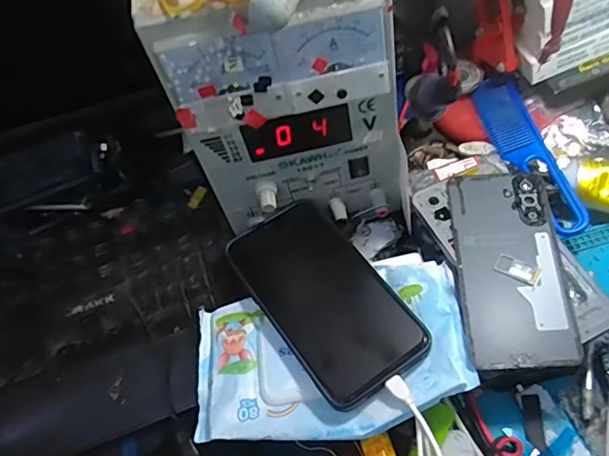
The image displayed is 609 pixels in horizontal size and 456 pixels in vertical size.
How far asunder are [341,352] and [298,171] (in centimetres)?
14.0

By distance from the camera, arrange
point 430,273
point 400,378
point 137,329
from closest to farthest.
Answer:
point 400,378 < point 430,273 < point 137,329

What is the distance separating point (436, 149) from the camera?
47.2 centimetres

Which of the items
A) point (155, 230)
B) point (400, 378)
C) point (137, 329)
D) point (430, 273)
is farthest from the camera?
point (155, 230)

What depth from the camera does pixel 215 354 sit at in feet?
1.202

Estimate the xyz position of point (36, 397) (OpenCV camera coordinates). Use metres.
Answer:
(-0.188, 0.123, 0.395)

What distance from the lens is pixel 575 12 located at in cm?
40.8

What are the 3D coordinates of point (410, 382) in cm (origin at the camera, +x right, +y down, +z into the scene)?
(6.9, 10.0, 32.3)

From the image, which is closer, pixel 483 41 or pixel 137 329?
pixel 137 329

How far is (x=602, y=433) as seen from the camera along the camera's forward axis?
1.041ft

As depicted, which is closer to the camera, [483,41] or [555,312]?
[555,312]

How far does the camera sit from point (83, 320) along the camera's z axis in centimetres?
41.5

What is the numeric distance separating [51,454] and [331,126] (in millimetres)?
302

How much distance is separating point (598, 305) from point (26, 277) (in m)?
0.425

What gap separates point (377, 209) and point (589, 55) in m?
0.231

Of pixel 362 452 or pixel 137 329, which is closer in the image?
pixel 362 452

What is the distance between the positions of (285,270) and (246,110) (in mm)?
116

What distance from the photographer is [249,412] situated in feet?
1.109

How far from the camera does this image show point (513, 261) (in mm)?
351

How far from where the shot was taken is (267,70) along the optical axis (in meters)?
0.328

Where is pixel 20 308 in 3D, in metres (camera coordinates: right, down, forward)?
(-0.210, 0.064, 0.430)

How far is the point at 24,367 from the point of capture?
1.322 feet

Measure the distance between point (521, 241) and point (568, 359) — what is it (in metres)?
0.092
